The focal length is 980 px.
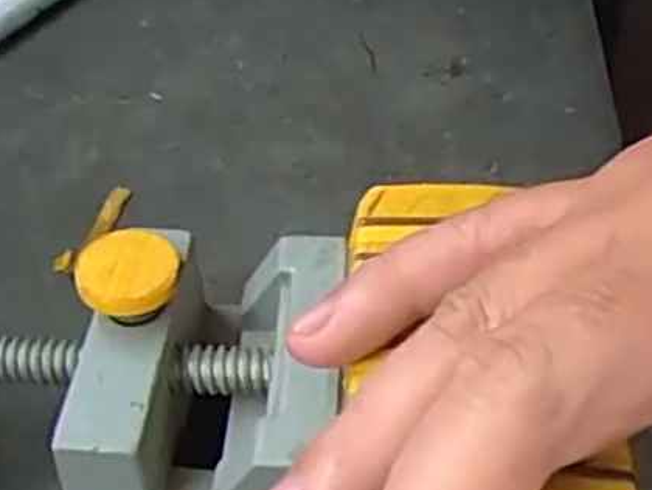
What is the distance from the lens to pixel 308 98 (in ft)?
1.17

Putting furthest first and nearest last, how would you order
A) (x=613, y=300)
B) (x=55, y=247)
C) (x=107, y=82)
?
1. (x=107, y=82)
2. (x=55, y=247)
3. (x=613, y=300)

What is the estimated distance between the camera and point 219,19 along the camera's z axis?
0.39 meters

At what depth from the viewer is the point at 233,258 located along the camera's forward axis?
306 millimetres

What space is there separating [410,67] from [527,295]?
20.4 cm

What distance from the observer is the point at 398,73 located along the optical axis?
14.42 inches

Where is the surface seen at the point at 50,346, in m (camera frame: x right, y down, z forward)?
(-0.068, 0.025, 0.240)

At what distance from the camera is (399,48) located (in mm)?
373

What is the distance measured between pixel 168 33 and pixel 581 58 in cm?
16.0

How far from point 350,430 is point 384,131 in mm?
182

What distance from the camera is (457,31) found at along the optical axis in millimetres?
381

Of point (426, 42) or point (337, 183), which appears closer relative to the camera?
point (337, 183)

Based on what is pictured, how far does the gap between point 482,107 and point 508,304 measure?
184mm

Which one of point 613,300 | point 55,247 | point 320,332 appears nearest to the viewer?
point 613,300

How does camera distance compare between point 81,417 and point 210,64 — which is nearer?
point 81,417

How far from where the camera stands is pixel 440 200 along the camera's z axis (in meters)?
0.24

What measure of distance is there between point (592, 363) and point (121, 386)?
0.11 m

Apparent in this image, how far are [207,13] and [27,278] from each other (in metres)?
0.15

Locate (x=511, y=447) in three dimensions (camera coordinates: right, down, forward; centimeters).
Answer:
(2.9, 3.2, 15.6)

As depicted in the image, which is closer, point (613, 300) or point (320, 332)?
point (613, 300)

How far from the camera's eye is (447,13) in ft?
1.27

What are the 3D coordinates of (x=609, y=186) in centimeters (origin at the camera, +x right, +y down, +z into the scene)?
(5.6, -1.2, 19.7)

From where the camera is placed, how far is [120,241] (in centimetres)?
23.0
